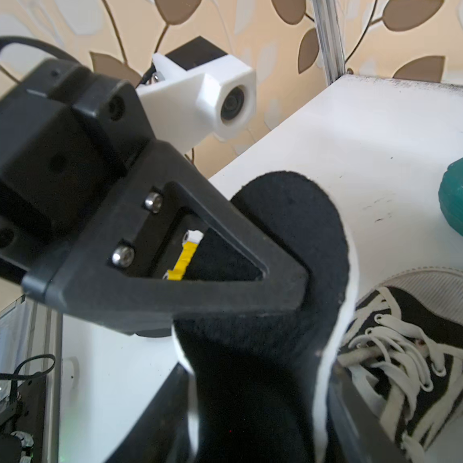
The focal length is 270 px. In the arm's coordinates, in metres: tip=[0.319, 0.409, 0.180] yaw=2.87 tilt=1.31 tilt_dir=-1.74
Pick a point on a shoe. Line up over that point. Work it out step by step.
Shoe: at (425, 338)
Spot straight below the gripper: (336, 461)
Offset right in the image ≈ 0.082 m
Offset up in the image ≈ 0.050 m
Image right, in the arm's axes = (cos(yaw), sin(yaw)) = (cos(2.87), sin(2.87)) = (-0.963, 0.268)
Image up, in the arm's axes = (-sin(yaw), cos(yaw)) = (-0.268, -0.963)
Move = offset right × image right + offset up × image up = 0.082 × (-0.963, 0.268) + 0.050 × (-0.268, -0.963) = (-0.092, -0.026) m
Target = tip + move = (0.319, 0.409) + (-0.092, -0.026) = (0.227, 0.383) m
Distance to move = √((-0.092)² + (-0.026)²) = 0.096 m
Lined up to begin with (within 0.02 m)? 0.096 ≥ 0.02, so no
